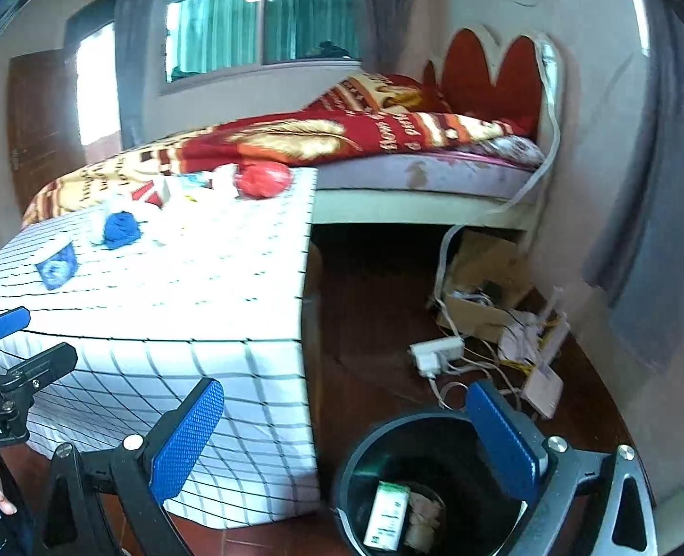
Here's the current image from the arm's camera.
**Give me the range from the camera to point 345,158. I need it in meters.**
0.68 m, roughly.

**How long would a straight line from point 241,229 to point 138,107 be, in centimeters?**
It comes to 236 cm.

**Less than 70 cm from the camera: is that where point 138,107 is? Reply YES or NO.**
NO.

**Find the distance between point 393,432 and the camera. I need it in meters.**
Somewhere near 0.34 m.

